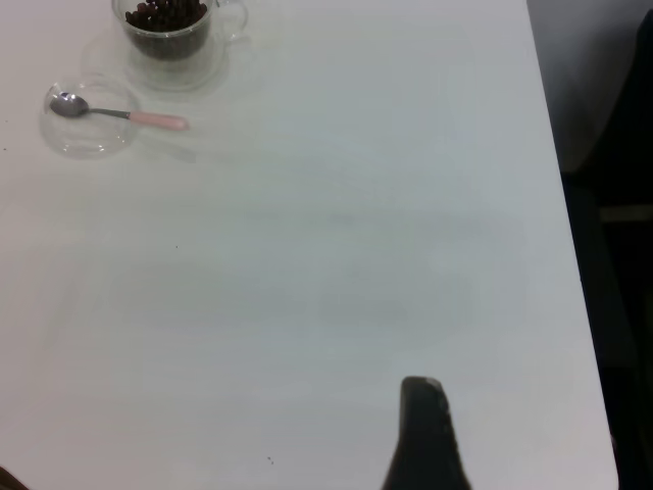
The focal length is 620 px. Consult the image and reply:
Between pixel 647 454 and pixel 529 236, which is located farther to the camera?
pixel 647 454

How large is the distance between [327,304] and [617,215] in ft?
1.797

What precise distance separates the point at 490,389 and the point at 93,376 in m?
0.289

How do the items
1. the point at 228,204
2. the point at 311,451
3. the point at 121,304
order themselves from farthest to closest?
the point at 228,204
the point at 121,304
the point at 311,451

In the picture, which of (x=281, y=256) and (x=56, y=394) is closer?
(x=56, y=394)

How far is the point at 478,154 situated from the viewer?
0.565 metres

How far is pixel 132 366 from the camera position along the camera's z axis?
17.90 inches

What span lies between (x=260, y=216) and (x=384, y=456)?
21.5cm

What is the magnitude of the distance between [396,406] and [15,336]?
0.929 ft

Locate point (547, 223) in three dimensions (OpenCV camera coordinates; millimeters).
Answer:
(194, -23, 535)

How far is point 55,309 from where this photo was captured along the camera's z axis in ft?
1.547

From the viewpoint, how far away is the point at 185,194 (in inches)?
20.73

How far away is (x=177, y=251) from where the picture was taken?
1.643 feet

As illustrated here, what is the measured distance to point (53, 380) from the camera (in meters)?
0.447

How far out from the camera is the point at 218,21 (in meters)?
0.623

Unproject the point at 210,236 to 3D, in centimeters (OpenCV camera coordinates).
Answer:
(-9.1, -1.2, 51.0)

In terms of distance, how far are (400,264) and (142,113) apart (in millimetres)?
268

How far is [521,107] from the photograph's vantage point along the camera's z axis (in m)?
0.595

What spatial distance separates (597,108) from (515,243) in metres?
0.456

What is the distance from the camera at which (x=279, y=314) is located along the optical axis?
0.480m

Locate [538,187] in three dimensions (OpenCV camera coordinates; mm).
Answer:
(192, -56, 552)

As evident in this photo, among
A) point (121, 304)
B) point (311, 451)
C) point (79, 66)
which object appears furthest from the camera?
point (79, 66)

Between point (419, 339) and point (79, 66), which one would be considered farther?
point (79, 66)
